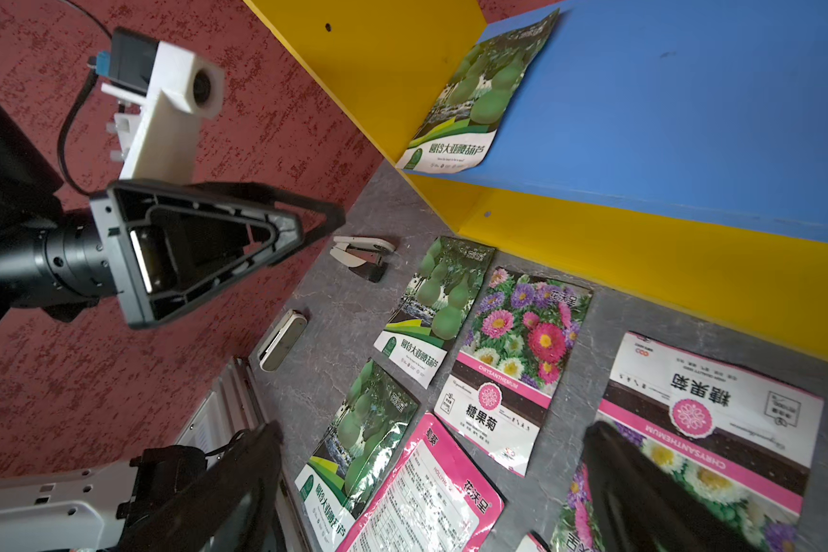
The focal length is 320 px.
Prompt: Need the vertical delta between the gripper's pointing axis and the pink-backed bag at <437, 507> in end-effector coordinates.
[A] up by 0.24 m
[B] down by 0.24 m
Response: [B] down by 0.24 m

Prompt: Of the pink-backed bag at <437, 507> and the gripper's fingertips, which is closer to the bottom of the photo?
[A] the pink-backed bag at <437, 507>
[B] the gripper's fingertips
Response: [A] the pink-backed bag at <437, 507>

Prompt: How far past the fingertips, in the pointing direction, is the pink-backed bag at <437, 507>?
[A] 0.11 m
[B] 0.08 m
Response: [A] 0.11 m

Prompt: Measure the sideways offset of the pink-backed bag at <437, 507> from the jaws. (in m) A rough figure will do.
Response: Right by 0.01 m.

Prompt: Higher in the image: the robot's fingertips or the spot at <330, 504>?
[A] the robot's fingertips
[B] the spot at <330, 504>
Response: [A] the robot's fingertips

